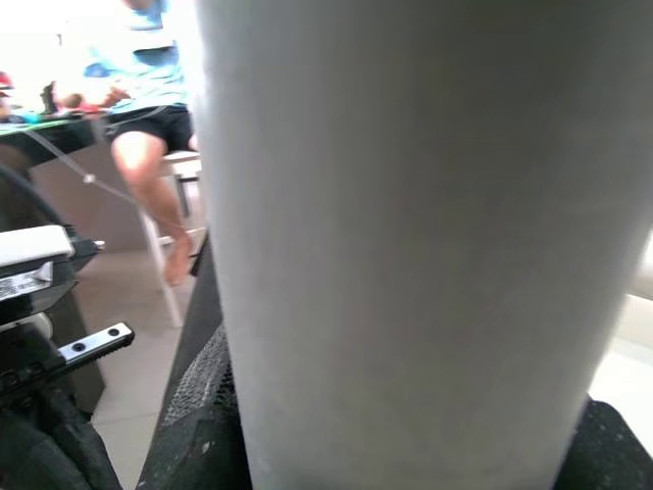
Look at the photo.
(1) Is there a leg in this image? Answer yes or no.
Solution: yes
